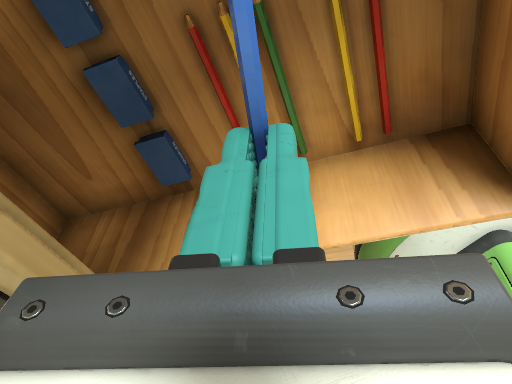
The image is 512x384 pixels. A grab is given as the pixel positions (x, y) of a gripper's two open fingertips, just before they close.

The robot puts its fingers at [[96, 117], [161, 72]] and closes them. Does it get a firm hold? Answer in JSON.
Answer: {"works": true}

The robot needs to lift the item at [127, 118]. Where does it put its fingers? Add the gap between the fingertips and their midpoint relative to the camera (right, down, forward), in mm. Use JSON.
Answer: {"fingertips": [[96, 99], [150, 80]], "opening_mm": 59, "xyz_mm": [-122, -94, 316]}

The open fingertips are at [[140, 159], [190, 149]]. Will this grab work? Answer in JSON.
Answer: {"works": true}

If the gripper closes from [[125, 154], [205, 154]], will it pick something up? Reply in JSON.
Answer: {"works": true}

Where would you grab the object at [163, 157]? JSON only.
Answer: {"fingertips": [[142, 162], [190, 149]]}

